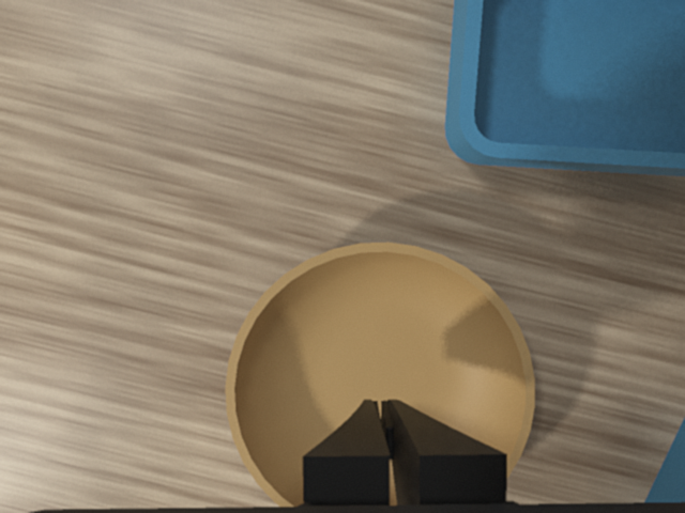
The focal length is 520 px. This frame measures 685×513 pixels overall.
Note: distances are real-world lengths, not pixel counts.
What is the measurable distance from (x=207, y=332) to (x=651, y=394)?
0.16 metres

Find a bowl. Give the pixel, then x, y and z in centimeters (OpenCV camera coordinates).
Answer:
[375,352], at (1.2, 3.4, 18.8)

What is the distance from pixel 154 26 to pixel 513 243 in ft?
0.48

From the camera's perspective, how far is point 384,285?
0.18 meters

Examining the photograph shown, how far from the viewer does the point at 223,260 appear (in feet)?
0.62

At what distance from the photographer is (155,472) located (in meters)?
0.20

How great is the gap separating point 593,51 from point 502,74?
0.103 ft

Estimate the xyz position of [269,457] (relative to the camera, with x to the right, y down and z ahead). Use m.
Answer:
(-0.025, 0.069, 0.178)

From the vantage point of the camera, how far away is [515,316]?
19.0 cm

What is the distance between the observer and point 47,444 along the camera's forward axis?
198 millimetres

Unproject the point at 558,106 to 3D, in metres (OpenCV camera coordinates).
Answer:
(0.074, -0.051, 0.180)

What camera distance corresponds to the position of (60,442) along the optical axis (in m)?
0.20

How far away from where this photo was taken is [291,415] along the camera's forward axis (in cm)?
18.8

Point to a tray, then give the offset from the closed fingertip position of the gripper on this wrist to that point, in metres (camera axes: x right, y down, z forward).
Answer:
[568, 84], offset (0.066, -0.108, 0.015)

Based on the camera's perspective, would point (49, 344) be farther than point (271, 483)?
Yes

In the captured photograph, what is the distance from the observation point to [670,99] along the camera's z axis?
17.9 centimetres

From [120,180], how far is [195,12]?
6.4 cm
